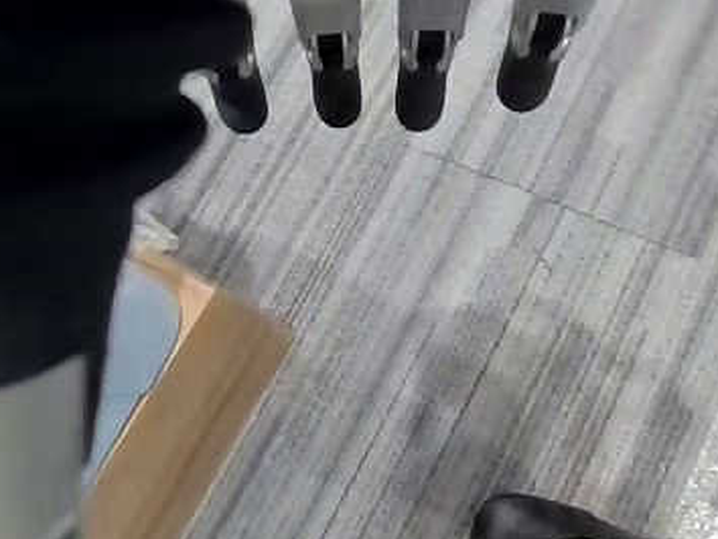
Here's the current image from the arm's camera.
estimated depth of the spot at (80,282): 9.2 cm
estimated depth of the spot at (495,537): 53.4 cm
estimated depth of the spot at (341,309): 62.4 cm
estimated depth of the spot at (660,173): 58.3 cm
